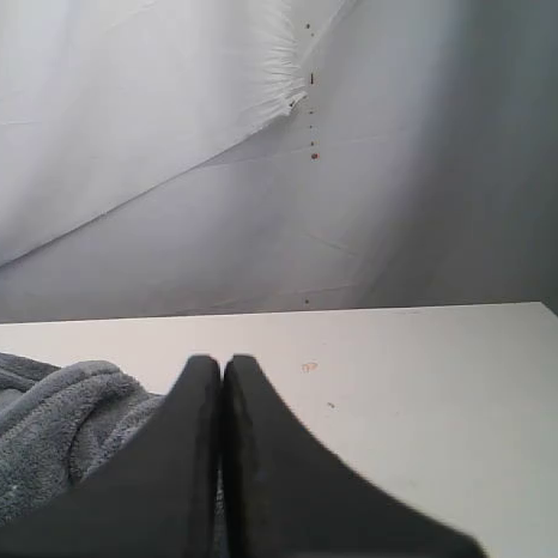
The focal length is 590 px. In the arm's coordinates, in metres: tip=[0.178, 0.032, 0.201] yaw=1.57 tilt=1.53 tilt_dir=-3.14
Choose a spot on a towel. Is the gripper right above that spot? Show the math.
Towel: at (10, 456)
Where the gripper would land: below the image
Offset right in the image ≈ -0.137 m
Offset up in the image ≈ 0.193 m
Image right, in the arm's axes = (cos(yaw), sin(yaw)) = (cos(1.57), sin(1.57)) = (0.001, 1.000)
Image up, in the arm's axes = (-sin(yaw), cos(yaw)) = (-1.000, 0.001)
Move = offset right · image right + offset up · image up = -0.137 · (0.001, 1.000) + 0.193 · (-1.000, 0.001) = (-0.193, -0.137) m
Target = tip + move = (0.178, 0.032) + (-0.193, -0.137) = (-0.015, -0.105) m
Length of the move = √((-0.193)² + (-0.137)²) = 0.237 m
Lined up (within 0.02 m)? 0.237 ≥ 0.02, so no
